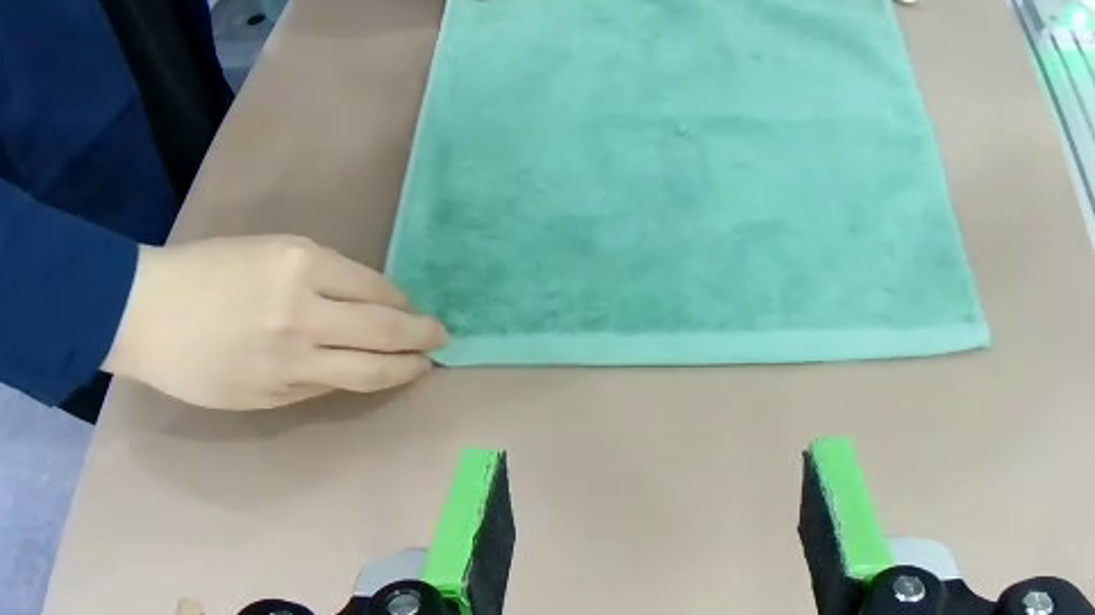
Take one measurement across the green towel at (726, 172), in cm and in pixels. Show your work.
Physical size ≈ 34.1 cm
Edges: (407, 172), (941, 172)
Size in the image = 941 - 407 = 534 px
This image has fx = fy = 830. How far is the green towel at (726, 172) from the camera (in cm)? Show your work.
Distance = focal length × physical size / size in the image = 830 × 34.1 / 534 = 53.0 cm
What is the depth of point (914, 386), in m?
0.418
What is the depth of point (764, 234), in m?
0.477
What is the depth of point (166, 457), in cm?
39.7
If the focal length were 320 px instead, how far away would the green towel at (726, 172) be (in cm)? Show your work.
Distance = focal length × physical size / size in the image = 320 × 34.1 / 534 = 20.4 cm
